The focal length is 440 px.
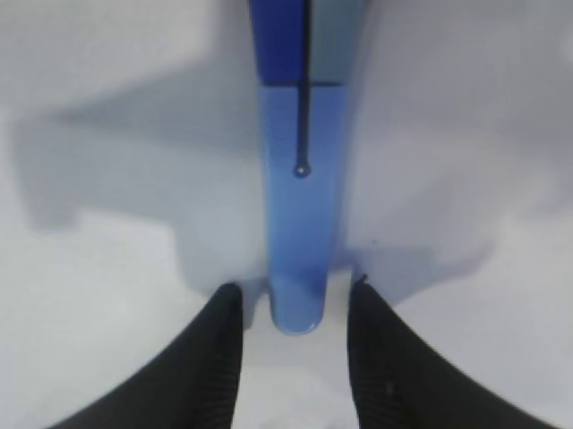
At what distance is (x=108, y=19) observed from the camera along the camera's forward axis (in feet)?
0.283

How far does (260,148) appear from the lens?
10.0cm

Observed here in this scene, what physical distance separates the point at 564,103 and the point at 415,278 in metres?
0.055

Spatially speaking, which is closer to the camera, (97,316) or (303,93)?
(303,93)

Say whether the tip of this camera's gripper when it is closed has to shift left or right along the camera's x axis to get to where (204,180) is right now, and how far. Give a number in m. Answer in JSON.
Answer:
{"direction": "left", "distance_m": 0.022}

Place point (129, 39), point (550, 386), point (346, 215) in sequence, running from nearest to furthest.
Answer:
point (129, 39) < point (346, 215) < point (550, 386)

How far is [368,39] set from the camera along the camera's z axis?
0.091 m

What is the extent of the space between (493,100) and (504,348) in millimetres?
78

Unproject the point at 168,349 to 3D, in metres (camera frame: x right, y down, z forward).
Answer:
(-0.023, 0.029, 0.086)

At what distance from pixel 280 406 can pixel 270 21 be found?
115 mm

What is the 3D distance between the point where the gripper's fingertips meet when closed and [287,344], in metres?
0.013

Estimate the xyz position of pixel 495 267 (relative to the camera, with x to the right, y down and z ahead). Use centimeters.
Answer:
(5.6, 1.8, 12.0)

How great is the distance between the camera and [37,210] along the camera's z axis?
10.5 centimetres

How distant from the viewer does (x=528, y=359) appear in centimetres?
13.7

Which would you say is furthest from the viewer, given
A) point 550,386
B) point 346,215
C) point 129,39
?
point 550,386

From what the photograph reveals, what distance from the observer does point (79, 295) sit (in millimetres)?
117

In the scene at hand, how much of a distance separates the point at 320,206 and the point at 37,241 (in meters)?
0.070

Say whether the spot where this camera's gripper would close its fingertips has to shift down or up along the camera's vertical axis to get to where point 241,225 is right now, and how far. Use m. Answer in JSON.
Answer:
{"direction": "up", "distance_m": 0.025}

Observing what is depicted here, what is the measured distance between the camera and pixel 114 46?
3.49 inches

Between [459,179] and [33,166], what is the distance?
9.9 cm

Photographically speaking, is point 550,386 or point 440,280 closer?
point 440,280

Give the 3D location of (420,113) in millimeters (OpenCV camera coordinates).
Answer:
(30, -19, 98)

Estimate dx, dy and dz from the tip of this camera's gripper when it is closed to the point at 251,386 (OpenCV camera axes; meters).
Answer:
(-0.013, 0.026, 0.015)

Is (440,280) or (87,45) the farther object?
(440,280)

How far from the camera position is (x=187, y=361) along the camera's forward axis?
0.081 meters

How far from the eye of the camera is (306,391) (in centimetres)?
13.8

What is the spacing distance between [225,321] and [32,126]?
0.059m
